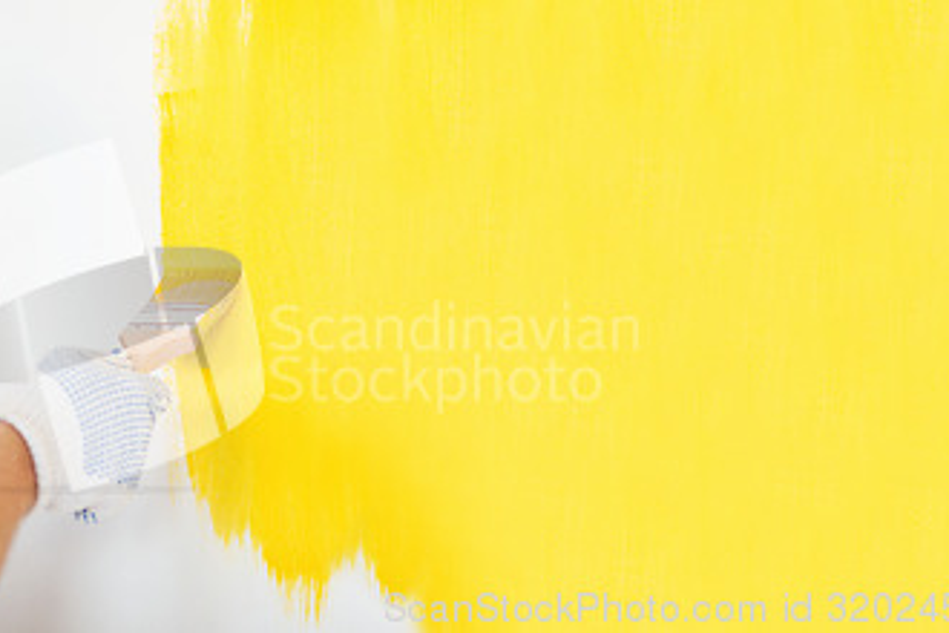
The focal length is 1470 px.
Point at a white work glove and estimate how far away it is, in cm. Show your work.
Pixel: (87, 430)
Endpoints: (53, 513), (119, 352)
Size in pixels = √((119 − 53)² + (513 − 352)²) = 174 px
Physical size ≈ 10.5 cm
Depth = focal length × physical size ÷ size in pixels = 1470 × 10.5 ÷ 174 = 88.7 cm
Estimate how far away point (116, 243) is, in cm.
93.8
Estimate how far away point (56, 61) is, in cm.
93.3
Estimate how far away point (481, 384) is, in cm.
91.0
